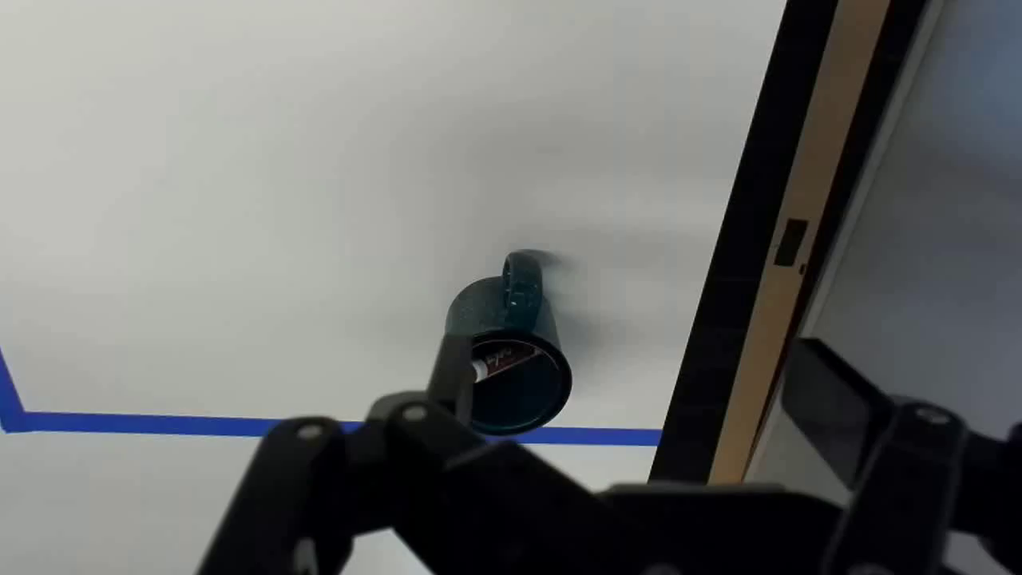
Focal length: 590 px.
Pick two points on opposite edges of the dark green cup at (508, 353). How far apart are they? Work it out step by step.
Physical span ≈ 12.8 cm
Edge pixels: (488, 278), (529, 430)
Apparent span = √((529 − 488)² + (430 − 278)²) = 157 px
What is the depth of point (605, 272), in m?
0.51
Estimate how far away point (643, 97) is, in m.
0.43
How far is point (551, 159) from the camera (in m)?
0.45
